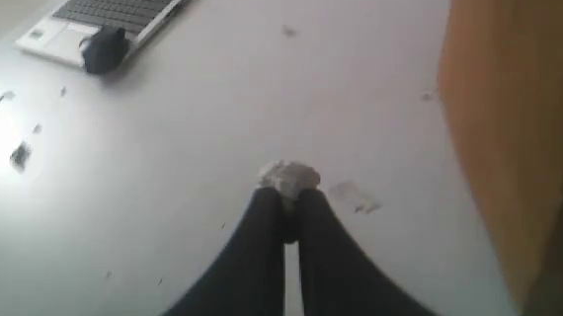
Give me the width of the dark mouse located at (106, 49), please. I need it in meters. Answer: 0.067 meters
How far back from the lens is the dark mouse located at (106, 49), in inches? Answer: 27.4 inches
